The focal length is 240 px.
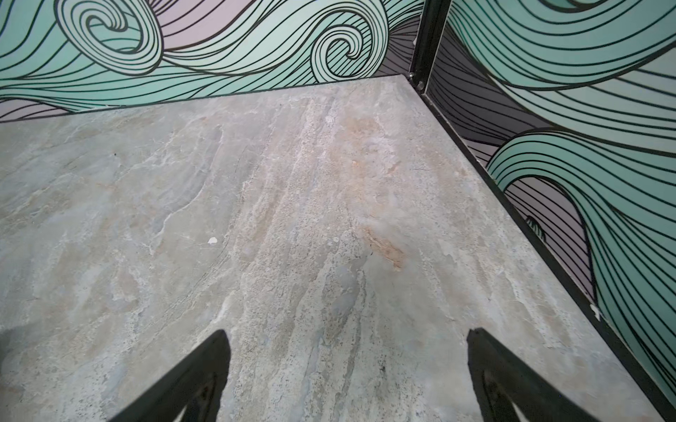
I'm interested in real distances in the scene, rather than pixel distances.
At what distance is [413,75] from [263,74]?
0.289 m

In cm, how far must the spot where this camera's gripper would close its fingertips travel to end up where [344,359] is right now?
10.7

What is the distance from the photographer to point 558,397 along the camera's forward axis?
63mm

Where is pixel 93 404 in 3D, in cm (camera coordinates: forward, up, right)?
(16.2, -12.5, -17.2)

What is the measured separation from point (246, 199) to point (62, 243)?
17.1cm

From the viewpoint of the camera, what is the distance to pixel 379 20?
416 mm

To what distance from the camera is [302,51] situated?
418mm

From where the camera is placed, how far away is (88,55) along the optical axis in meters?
0.346

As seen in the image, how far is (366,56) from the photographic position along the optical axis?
0.453 metres

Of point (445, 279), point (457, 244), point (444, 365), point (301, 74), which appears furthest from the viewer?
point (301, 74)

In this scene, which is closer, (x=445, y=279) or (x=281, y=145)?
(x=445, y=279)

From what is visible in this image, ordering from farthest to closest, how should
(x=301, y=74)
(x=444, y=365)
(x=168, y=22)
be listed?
1. (x=301, y=74)
2. (x=168, y=22)
3. (x=444, y=365)

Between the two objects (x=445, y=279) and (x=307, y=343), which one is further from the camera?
(x=445, y=279)

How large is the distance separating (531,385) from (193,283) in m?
0.238

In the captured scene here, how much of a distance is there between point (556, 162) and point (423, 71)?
293 millimetres

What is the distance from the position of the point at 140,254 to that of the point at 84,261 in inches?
1.86

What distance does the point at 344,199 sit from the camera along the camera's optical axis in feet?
0.898

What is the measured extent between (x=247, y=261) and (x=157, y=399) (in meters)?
0.168

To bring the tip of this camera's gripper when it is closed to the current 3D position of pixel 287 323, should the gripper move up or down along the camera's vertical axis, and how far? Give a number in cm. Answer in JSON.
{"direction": "down", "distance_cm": 3.8}

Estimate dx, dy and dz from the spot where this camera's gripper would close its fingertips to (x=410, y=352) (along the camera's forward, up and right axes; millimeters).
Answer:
(95, -57, 53)

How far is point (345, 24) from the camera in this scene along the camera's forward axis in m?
0.406

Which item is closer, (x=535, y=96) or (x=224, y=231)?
(x=224, y=231)

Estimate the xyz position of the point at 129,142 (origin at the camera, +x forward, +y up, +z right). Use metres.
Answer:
(0.314, 0.082, -0.285)

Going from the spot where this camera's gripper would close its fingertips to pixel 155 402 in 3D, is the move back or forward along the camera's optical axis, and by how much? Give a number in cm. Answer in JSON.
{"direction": "back", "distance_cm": 3.3}

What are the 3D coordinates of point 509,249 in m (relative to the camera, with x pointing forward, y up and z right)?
(0.250, -0.040, 0.175)

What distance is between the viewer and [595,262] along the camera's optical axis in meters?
0.243

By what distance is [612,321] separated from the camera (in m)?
0.231
